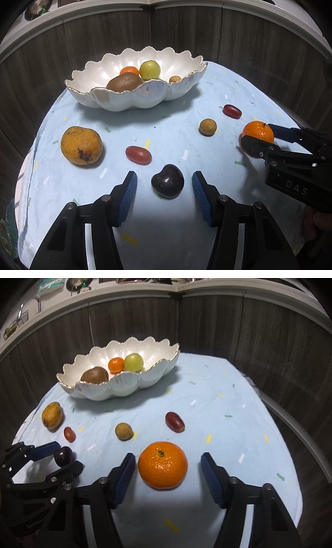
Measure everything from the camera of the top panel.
[request] Is the breadth of the dark plum at (x=167, y=181) smaller than 0.5 in? Yes or no?
[reply] no
[request] which one is more distant the white scalloped bowl at (x=129, y=99) or the mango at (x=81, y=145)
[reply] white scalloped bowl
[request] How far away does the dark plum at (x=167, y=181) sit from the point where this was shot in inches? Digits only.
[reply] 4.0
